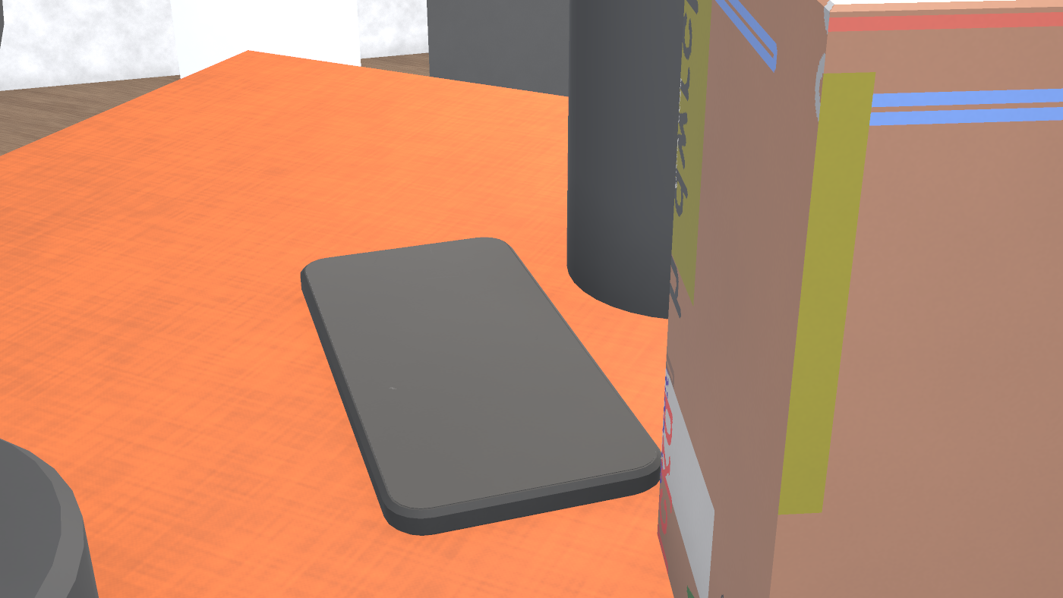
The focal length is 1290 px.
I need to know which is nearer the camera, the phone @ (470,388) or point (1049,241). Point (1049,241), it seems.
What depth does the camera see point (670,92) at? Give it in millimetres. It's roughly 398 mm from the lens.
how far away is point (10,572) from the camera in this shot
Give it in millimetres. Approximately 263 mm.
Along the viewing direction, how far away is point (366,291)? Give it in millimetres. It's roughly 434 mm from the lens.
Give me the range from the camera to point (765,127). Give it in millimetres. Roughly 204 mm.
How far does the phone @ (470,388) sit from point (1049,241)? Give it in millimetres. About 216 mm, straight-line.
